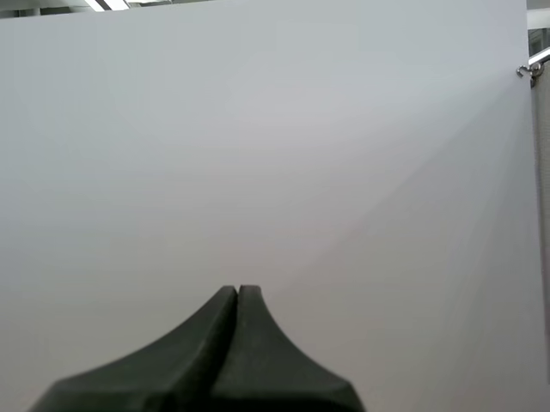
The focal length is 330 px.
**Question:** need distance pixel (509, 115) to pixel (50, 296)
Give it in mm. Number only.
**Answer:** 805

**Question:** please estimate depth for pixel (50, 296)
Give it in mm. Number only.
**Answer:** 551

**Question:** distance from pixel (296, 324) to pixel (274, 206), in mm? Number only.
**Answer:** 197

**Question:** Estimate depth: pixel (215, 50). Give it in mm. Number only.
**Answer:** 527

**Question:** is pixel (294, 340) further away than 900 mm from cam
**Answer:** no

